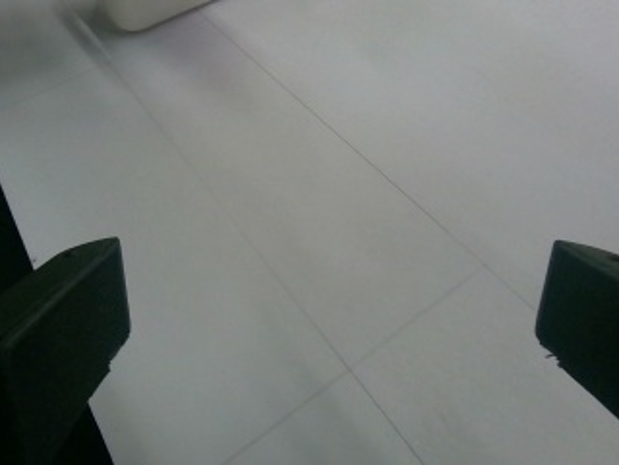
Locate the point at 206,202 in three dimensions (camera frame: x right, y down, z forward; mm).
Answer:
(-64, -18, 256)

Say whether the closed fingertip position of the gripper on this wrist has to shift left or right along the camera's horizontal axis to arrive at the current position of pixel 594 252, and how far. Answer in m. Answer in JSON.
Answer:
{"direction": "right", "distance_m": 0.053}

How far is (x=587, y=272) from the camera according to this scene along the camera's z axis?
8.2cm

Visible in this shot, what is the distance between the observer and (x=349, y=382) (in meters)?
0.20

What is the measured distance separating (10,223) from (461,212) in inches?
10.89

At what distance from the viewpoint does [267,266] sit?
23.2 cm

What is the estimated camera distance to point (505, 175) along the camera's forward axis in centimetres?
26.1

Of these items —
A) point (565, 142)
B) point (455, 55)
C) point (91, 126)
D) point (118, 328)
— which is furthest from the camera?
point (455, 55)

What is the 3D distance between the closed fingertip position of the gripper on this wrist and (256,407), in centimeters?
11.3

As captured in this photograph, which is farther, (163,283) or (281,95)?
(281,95)

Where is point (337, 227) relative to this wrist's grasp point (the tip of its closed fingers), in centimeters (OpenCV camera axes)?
(1.2, -0.9, 13.1)

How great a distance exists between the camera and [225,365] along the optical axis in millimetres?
204

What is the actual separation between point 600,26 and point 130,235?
0.38m

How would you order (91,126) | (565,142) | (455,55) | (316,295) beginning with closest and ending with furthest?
(316,295)
(565,142)
(91,126)
(455,55)

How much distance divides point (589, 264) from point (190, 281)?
190 mm

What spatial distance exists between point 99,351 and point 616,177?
29.2cm

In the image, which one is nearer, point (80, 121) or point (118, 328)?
point (118, 328)

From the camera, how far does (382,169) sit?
0.27m

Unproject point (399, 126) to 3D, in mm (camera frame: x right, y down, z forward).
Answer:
(60, -71, 286)

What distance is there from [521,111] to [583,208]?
8.2 centimetres

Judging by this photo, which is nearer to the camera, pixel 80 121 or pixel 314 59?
pixel 80 121

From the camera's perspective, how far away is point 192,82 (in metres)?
0.32

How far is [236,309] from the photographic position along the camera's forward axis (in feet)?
0.72

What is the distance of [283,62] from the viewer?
1.070ft

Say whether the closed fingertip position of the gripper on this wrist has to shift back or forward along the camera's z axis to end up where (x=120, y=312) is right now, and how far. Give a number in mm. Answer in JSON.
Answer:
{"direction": "back", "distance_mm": 28}

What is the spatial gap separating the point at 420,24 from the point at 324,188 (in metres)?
0.19

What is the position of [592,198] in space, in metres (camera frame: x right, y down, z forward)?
(0.164, -0.020, 0.249)
